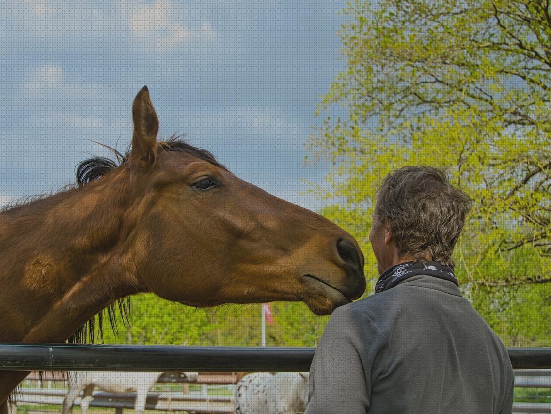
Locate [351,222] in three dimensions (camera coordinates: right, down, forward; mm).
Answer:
(1108, 227, 8127)

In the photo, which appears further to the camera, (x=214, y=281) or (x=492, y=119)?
(x=492, y=119)

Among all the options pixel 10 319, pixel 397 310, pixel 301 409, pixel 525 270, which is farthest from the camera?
pixel 525 270

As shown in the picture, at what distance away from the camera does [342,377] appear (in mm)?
742

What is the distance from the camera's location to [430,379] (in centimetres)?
78

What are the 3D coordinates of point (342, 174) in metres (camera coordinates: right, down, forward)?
(1.06, -0.51, 8.74)

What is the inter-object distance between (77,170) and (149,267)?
38cm

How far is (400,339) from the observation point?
780 mm

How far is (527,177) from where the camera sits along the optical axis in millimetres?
7357

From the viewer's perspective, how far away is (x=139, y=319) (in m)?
8.25

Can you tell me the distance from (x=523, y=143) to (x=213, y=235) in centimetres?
708

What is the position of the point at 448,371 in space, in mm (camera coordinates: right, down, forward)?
(251, 238, 808)

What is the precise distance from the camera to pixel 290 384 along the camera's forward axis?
5.42 m

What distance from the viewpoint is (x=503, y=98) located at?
315 inches

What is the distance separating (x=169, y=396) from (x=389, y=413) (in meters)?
6.86

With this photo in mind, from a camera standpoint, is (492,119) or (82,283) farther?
(492,119)

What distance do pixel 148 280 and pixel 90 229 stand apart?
0.18m

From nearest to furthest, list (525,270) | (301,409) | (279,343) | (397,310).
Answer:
(397,310), (301,409), (525,270), (279,343)

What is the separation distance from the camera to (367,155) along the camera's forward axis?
8.60 m

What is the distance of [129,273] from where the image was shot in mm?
1320

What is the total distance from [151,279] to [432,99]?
7920 mm

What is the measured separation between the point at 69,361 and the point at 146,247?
0.35 meters

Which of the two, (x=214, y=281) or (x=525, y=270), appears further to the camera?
(x=525, y=270)
